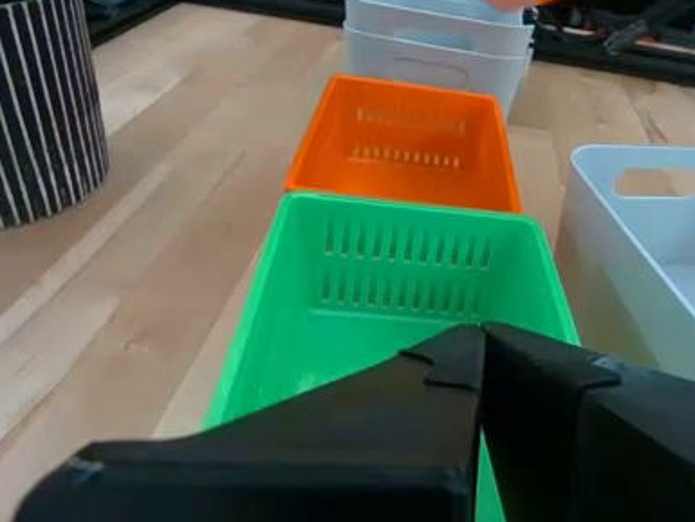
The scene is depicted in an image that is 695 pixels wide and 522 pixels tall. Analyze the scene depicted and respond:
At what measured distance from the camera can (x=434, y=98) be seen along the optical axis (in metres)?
0.401

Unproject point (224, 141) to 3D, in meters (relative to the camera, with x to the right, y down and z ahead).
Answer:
(-0.091, -0.091, 0.460)

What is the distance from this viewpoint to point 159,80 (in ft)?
1.773

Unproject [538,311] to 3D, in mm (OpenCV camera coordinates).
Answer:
(78, 21, 231)

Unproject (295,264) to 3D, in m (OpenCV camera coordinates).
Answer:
(-0.022, 0.002, 0.266)

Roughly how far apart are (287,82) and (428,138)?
203 millimetres

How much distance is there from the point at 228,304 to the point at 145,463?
287 millimetres

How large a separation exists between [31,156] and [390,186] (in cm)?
21.1

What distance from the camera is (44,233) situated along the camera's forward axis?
0.358 m

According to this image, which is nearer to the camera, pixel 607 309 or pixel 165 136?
pixel 607 309

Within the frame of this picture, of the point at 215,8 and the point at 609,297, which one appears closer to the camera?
the point at 609,297

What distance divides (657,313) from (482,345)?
0.171 m

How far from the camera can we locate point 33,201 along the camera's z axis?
0.355 metres

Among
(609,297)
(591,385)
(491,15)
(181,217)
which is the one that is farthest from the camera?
(491,15)

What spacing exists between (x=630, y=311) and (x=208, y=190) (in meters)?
0.279

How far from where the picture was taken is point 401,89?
400mm

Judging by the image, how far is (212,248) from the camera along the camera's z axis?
35.7 centimetres

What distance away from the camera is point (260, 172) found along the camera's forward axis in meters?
0.427

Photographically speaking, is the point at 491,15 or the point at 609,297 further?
the point at 491,15

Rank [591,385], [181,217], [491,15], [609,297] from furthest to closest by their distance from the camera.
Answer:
[491,15] → [181,217] → [609,297] → [591,385]

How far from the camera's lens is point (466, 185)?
41.0 cm

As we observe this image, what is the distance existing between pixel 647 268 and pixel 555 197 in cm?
20.8

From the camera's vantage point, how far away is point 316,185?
0.357 m
